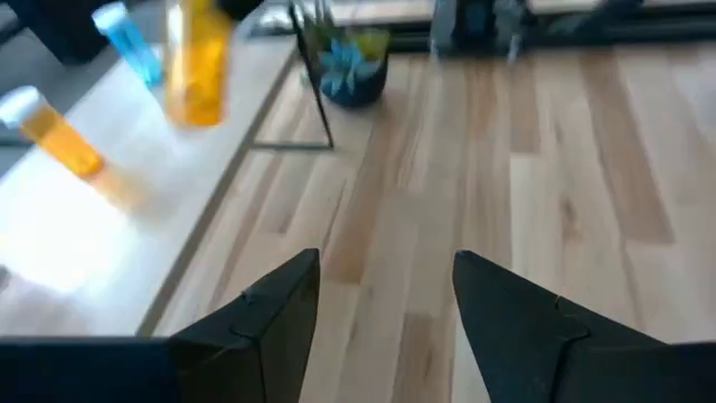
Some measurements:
Need to move the gripper toward the yellow bottle at pixel 28,115 — which way sideways should it go?
left

Estimate from the photo: is the white-capped blue bottle at pixel 115,26 more than 6.4 inches from the gripper's fingertips in a straight line?
yes

i'm wondering: would 10 inches forward leave the fingertips short of the yellow bottle at pixel 28,115?
no

